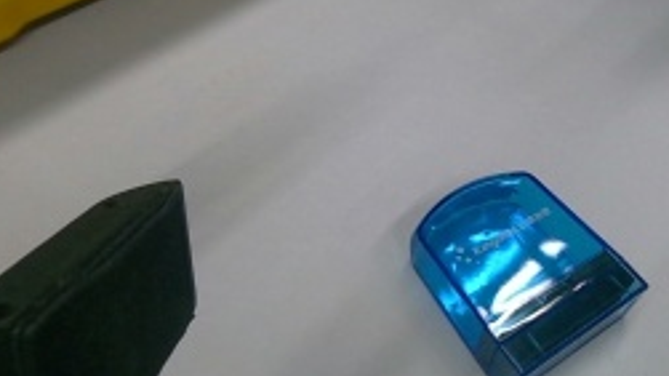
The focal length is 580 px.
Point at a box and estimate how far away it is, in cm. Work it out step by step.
Location: (529, 278)
Edges: (462, 186), (580, 348)
Span in pixels = √((580 - 462)² + (348 - 186)²) = 200 px
Physical span ≈ 5.9 cm
Depth = focal length × physical span / span in pixels = 580 × 5.9 / 200 = 17.1 cm
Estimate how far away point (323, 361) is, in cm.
16.8
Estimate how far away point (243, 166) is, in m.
0.209
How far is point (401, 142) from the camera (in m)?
0.223
